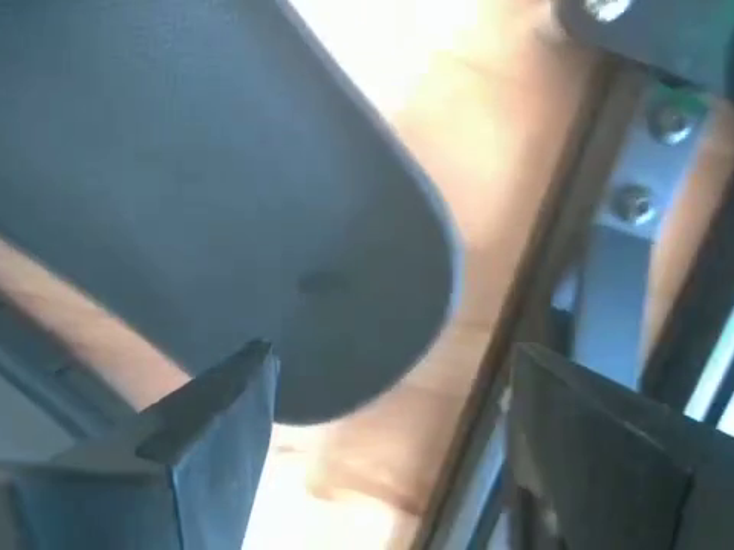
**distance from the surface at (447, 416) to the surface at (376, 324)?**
4.1 cm

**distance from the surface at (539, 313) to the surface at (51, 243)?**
13.6 cm

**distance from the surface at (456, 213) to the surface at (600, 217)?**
3.8 cm

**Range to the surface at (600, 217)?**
12.2 cm

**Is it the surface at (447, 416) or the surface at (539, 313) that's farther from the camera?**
The surface at (447, 416)

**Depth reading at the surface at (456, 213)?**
14.4 cm

